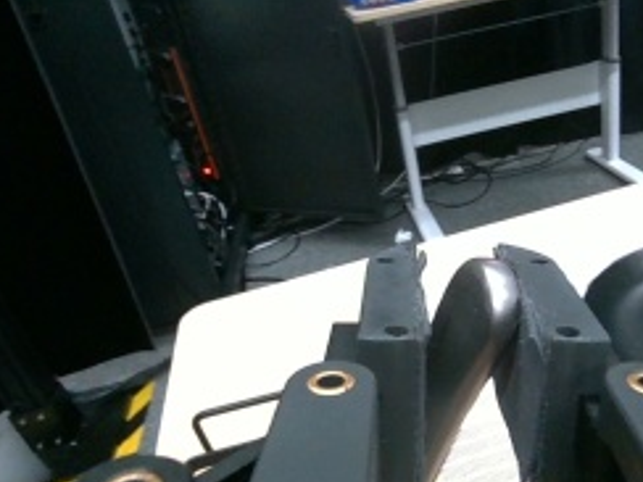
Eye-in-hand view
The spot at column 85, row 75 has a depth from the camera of 133.0 cm.
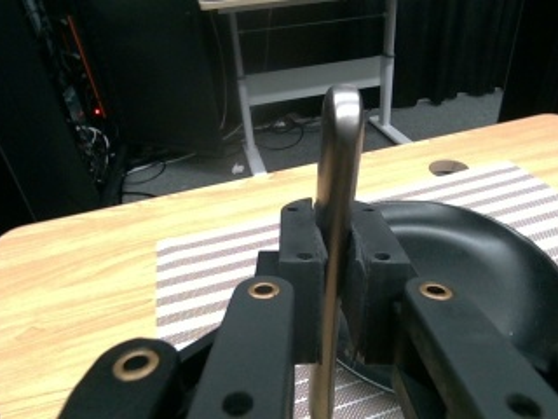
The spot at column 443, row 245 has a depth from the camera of 35.2 cm.
